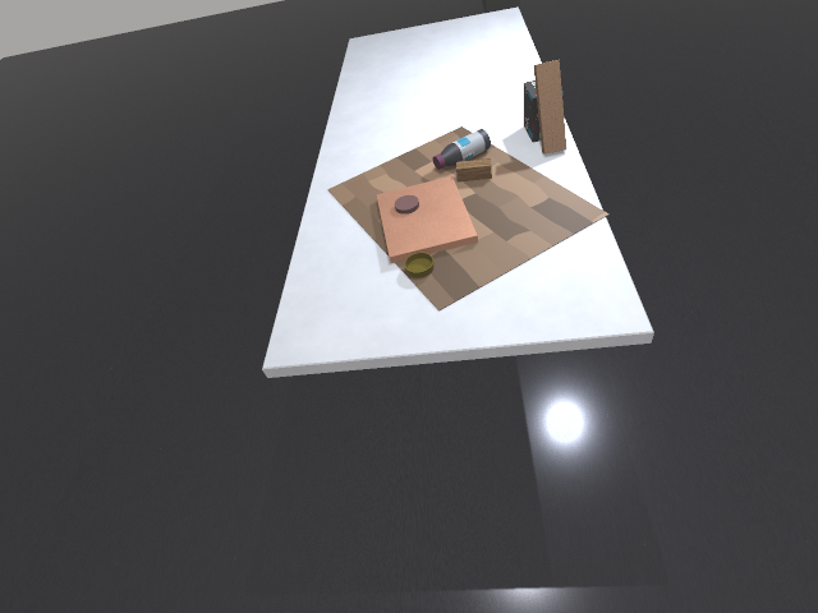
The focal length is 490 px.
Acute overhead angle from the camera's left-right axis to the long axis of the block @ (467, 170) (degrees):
4
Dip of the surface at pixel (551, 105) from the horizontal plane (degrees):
63
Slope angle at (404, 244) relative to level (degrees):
0
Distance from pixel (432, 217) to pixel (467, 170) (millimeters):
151
